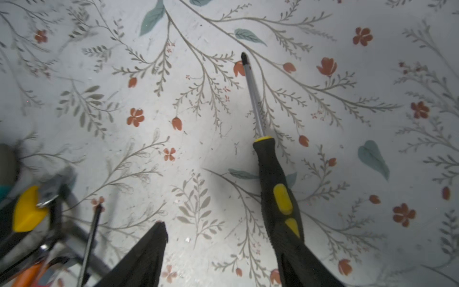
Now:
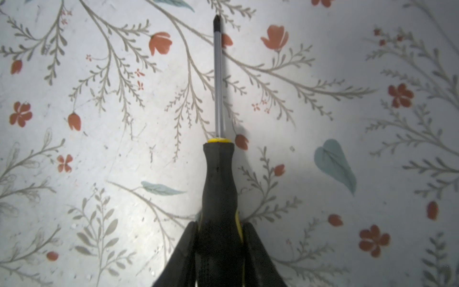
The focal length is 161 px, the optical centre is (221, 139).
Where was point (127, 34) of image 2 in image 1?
[217, 60]
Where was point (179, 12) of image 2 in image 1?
[256, 46]
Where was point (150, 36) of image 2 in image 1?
[234, 63]
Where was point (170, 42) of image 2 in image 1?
[249, 68]
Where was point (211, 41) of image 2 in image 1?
[280, 68]
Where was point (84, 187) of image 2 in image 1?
[184, 172]
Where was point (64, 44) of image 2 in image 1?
[169, 67]
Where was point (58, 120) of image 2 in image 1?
[164, 122]
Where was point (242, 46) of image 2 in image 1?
[302, 72]
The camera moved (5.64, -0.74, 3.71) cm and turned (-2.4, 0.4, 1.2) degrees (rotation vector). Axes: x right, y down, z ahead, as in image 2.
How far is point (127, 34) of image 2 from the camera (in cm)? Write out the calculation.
Match in image 1: (217, 60)
Lens distortion: small, but non-square pixels can throw off triangulation
Depth ≈ 10.7 cm
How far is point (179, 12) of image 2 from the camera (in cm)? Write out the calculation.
Match in image 1: (256, 46)
Lens distortion: small, but non-square pixels can throw off triangulation
Depth ≈ 10.6 cm
